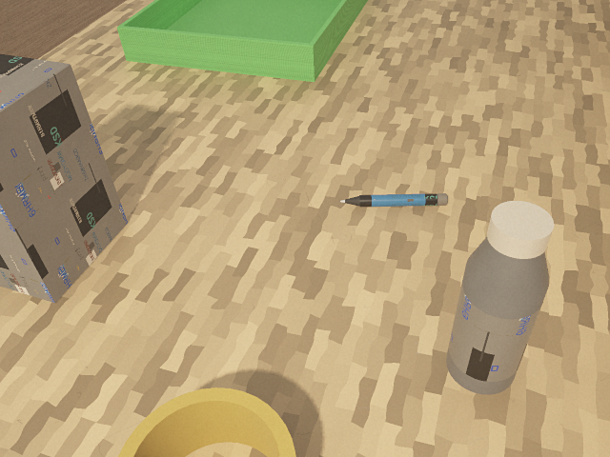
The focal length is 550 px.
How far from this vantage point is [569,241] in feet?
1.45

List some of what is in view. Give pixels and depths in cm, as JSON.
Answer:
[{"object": "pen", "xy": [398, 200], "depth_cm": 47.8}, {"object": "bottle", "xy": [500, 298], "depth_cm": 28.7}]

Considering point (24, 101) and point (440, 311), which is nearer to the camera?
point (24, 101)

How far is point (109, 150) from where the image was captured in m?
0.57

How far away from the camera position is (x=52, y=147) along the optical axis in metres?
0.39

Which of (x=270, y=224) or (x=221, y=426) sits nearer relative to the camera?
(x=221, y=426)

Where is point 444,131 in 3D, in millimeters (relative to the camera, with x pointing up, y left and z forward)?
(101, -145, 569)

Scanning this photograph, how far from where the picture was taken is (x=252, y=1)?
0.86 m

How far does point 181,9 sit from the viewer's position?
0.83 meters

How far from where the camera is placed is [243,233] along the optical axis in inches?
18.47

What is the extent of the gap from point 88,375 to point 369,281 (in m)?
0.21

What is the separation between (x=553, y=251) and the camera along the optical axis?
1.426ft

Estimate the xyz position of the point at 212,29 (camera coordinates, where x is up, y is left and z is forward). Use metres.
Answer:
(0.286, 0.134, 0.789)

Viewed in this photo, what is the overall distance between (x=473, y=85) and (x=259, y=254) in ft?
1.16

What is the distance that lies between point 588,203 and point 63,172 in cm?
43.0

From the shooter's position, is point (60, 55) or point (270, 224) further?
point (60, 55)

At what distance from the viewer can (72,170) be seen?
40.9 centimetres

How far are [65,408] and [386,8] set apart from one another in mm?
707
